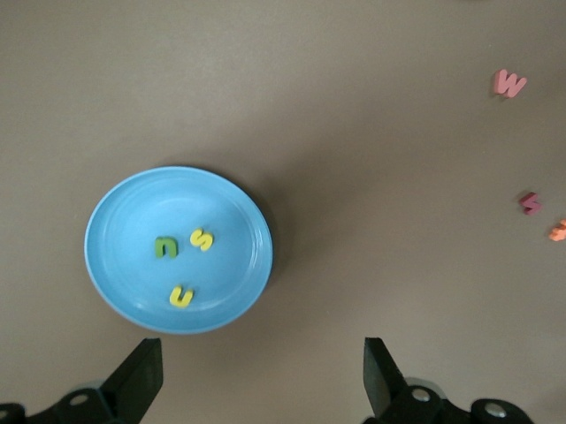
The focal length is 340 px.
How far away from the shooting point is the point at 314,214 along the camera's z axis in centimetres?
40.3

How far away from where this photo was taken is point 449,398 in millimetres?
522

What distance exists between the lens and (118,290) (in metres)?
0.382

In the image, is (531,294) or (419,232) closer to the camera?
(419,232)

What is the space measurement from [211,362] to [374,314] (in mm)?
223

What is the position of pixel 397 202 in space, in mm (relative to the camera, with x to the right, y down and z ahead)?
(135, -16, 413)

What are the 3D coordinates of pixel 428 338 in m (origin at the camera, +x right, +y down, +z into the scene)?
(0.202, 0.174, 0.481)

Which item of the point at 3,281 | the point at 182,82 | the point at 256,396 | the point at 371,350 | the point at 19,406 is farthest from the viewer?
the point at 256,396

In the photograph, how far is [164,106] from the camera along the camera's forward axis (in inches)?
13.63

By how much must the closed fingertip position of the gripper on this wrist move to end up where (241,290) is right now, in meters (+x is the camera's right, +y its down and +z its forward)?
(-0.041, 0.026, 0.240)

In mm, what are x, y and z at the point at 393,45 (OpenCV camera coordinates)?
(113, -180, 359)

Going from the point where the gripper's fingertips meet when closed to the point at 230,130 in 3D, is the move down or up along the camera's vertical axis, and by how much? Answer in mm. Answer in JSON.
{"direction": "up", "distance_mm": 153}

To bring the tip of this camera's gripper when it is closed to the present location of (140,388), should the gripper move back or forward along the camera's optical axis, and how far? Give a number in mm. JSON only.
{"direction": "back", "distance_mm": 37}

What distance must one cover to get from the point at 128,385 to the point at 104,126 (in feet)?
0.986

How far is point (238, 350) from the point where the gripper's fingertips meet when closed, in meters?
0.307

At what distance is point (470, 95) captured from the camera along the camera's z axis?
386 mm

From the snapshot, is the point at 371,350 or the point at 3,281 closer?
the point at 371,350

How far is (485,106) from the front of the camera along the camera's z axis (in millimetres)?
392

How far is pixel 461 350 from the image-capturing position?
49.5cm

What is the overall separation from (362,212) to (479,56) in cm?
21.4

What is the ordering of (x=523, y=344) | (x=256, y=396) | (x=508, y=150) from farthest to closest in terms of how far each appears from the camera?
(x=523, y=344) → (x=256, y=396) → (x=508, y=150)

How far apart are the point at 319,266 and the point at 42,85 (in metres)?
0.348

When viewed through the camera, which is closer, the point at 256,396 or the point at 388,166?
the point at 388,166

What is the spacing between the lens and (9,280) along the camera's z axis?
0.378 m

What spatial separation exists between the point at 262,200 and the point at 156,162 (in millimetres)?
121

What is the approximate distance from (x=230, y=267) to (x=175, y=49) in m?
0.237

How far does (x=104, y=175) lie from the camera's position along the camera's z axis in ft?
1.177
